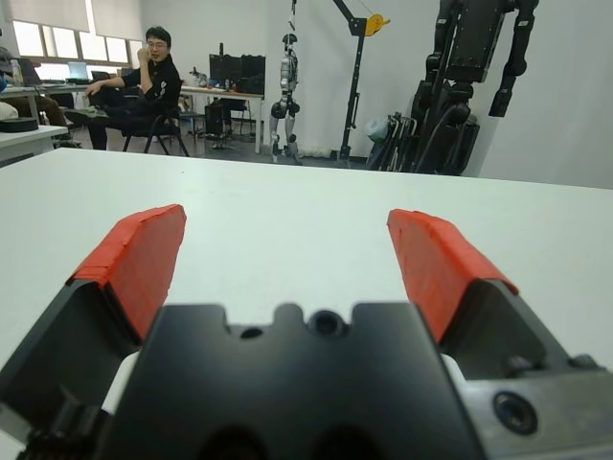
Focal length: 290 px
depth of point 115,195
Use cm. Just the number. 39.9
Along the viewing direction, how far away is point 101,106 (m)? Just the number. 2.411
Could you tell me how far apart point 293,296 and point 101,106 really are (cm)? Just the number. 292.6
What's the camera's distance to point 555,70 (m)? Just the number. 1.920
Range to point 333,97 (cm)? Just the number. 346.5
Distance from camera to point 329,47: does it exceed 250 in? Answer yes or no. no
